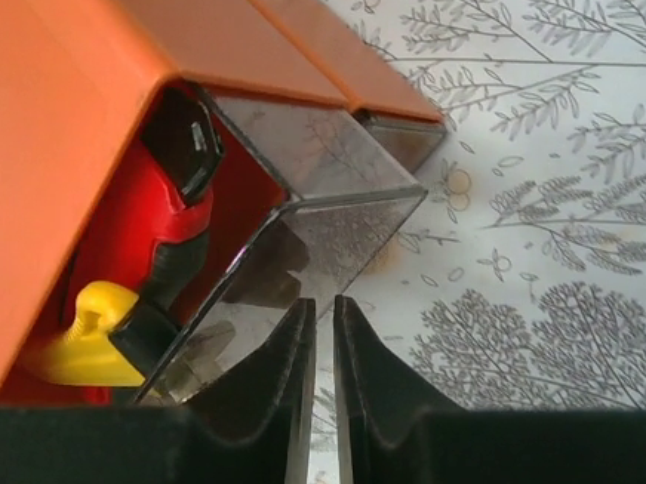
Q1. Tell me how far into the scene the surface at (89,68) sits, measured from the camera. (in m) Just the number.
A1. 0.120

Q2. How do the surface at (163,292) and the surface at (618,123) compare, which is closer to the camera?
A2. surface at (163,292)

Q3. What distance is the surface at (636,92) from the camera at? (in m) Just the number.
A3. 0.194

